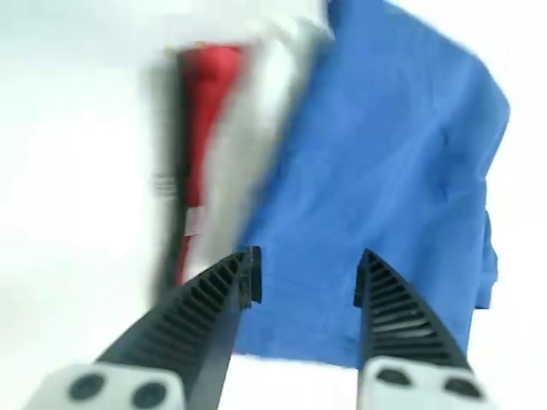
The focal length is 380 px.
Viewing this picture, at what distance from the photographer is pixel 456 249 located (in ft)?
0.660

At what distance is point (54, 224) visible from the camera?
0.735 ft

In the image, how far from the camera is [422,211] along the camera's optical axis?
0.202 metres

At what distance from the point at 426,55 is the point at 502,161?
142mm

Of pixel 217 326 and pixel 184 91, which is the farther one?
pixel 184 91

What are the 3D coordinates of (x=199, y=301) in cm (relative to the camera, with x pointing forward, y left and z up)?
(10.5, 2.2, -2.6)

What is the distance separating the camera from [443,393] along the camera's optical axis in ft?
0.235

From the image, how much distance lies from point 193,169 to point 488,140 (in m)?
0.151

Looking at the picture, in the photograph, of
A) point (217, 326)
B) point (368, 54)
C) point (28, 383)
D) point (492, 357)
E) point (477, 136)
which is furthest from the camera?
point (492, 357)

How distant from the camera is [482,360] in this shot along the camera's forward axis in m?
0.310

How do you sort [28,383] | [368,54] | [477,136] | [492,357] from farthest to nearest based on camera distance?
[492,357]
[28,383]
[477,136]
[368,54]

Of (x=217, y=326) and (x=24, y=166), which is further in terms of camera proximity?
(x=24, y=166)

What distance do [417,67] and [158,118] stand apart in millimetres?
141

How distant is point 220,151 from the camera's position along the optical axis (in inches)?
7.23

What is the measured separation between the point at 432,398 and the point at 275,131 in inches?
4.62

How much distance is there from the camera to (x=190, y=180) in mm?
229

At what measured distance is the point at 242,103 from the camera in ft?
0.557

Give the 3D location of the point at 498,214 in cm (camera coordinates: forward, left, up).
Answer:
(28.3, -15.9, -0.7)

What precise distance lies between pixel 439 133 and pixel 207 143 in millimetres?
116

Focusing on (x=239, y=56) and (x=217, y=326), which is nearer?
(x=217, y=326)

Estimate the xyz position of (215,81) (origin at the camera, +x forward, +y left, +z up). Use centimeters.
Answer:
(17.4, 3.0, 5.6)

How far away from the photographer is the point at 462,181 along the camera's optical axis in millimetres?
200
